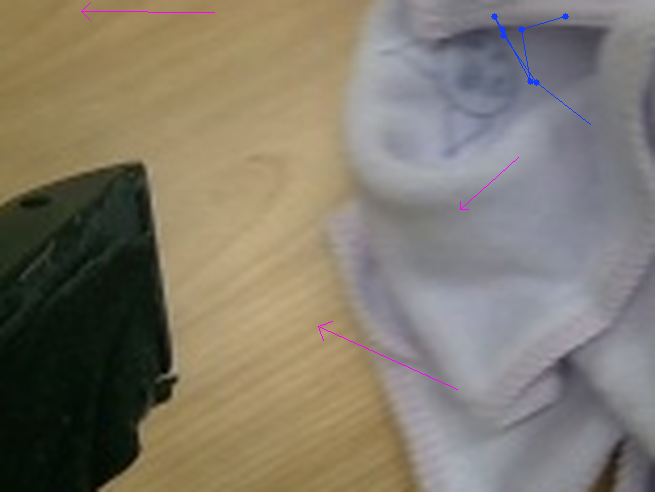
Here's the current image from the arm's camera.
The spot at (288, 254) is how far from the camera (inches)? 8.3 inches
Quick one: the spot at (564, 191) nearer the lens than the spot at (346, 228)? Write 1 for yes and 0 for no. 1
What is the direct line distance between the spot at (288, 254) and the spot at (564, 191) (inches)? 2.6 inches
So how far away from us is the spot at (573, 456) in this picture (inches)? 7.4 inches
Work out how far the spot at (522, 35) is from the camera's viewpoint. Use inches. 7.0 inches
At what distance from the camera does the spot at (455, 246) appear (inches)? 7.3 inches
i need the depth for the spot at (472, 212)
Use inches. 7.1 inches
